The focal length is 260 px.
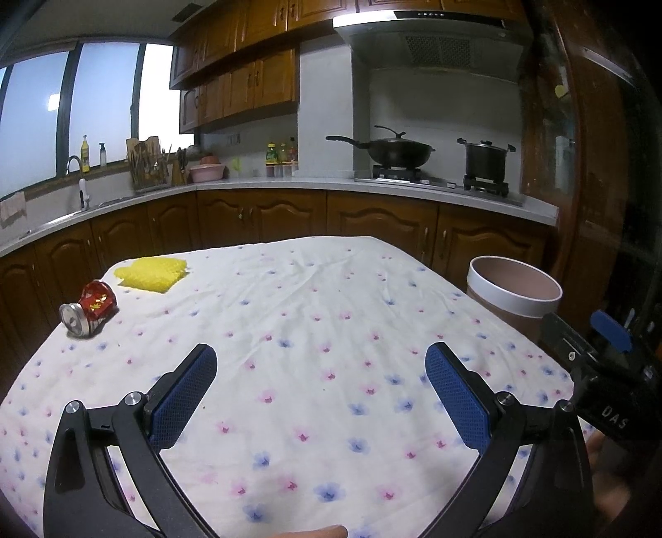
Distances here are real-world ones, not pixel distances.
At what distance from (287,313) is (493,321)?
27.9cm

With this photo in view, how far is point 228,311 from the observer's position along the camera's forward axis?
32.3cm

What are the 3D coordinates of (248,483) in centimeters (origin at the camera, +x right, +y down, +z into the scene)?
(-4.6, 14.0, 12.2)

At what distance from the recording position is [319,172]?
4.374 ft

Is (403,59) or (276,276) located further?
(403,59)

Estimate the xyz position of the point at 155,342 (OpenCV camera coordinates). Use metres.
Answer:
(-0.194, 0.084, 0.250)

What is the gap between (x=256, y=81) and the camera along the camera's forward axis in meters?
1.237

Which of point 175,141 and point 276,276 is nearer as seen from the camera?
point 276,276

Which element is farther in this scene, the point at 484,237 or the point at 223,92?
the point at 223,92

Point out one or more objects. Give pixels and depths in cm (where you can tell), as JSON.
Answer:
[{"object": "flowered counter", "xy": [331, 331], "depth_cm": 28.7}, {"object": "crushed red metal can", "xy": [92, 308]}]

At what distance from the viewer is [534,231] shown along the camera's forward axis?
2.201 feet

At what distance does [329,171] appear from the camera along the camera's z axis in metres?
1.301

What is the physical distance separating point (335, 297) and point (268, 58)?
5.190ft

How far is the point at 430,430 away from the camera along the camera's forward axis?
157 mm

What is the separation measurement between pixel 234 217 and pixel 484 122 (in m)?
1.496

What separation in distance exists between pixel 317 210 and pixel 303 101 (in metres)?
0.712

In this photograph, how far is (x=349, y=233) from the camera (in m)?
1.045

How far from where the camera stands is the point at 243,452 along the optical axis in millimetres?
145
